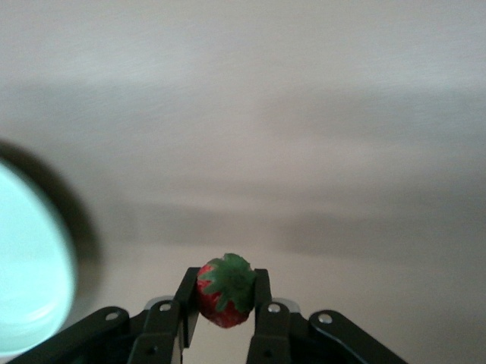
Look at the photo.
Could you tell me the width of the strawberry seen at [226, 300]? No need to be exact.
Approx. 0.03 meters
